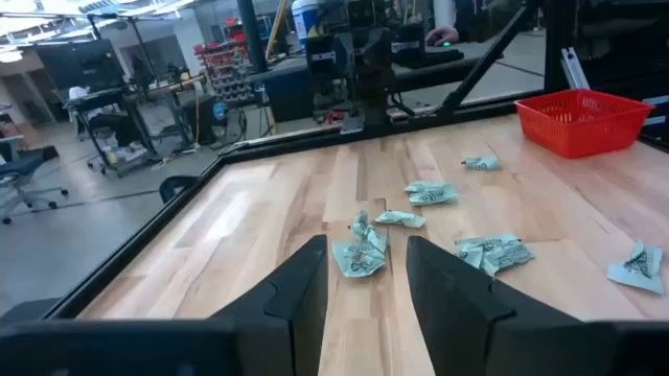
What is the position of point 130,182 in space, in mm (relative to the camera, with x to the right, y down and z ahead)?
(-1949, -82, 3160)

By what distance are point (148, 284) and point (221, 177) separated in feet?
1.03

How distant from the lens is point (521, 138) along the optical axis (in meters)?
0.59

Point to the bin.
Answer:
[581,117]

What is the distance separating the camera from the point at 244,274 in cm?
43.5

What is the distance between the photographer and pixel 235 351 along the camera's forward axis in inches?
1.40

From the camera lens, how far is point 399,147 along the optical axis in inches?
26.07

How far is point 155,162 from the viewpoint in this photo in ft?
11.48

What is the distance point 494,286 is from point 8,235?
12.395 feet

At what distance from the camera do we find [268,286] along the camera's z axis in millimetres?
71

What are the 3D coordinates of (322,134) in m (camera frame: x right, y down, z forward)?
(-0.035, -0.135, 0.807)

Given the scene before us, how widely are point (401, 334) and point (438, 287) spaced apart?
0.833ft

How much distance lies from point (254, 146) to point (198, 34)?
3.36 metres

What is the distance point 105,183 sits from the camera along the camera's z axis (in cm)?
328.7

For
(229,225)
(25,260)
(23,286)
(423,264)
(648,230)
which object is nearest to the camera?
(423,264)

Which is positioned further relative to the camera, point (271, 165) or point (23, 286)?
point (23, 286)

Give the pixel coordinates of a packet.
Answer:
(361, 257)

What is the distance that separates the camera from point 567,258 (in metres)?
0.35

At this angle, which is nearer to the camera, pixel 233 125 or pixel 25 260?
pixel 25 260
